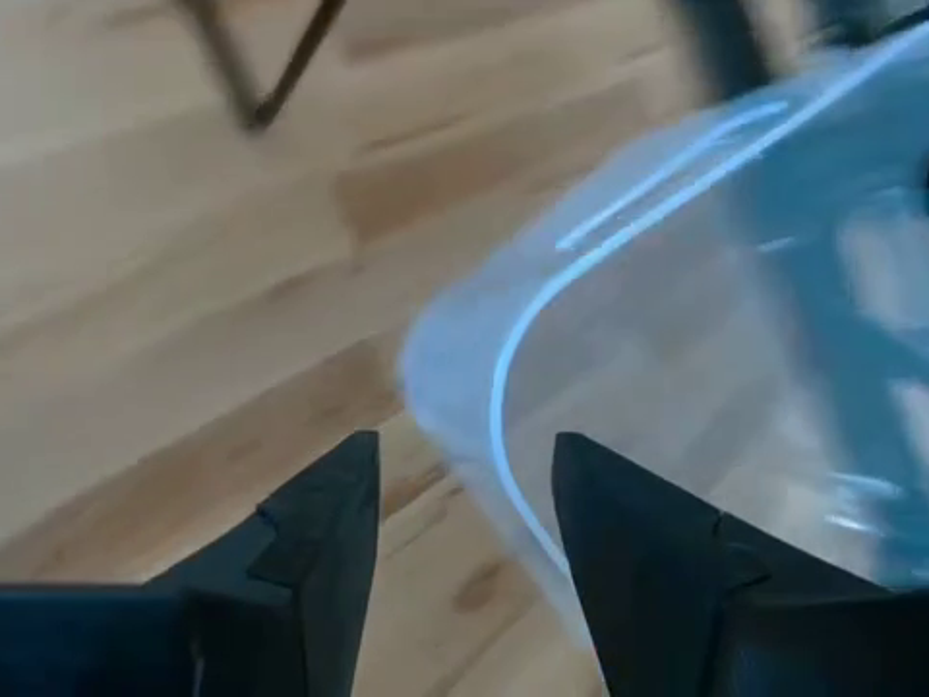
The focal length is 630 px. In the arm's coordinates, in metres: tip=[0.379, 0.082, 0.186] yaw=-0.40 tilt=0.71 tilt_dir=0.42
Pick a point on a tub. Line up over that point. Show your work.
Tub: pixel (707, 349)
Where the gripper would land: (216, 454)
Offset right in the image ~ 0.361 m
Offset up in the image ~ 0.076 m
Image right, in the arm's axes = (cos(yaw), sin(yaw)) = (cos(-0.40), sin(-0.40)) = (0.921, -0.389)
Image up, in the arm's axes = (-sin(yaw), cos(yaw)) = (0.389, 0.921)
Move = offset right * image right + offset up * image up = 0.361 * (0.921, -0.389) + 0.076 * (0.389, 0.921) = (0.362, -0.070) m
Target = tip + move = (0.379, 0.082) + (0.362, -0.070) = (0.741, 0.012) m
Length of the move = sqrt(0.362**2 + (-0.070)**2) = 0.369 m
Lined up before moving (within 0.02 m)? 0.369 >= 0.02, so no
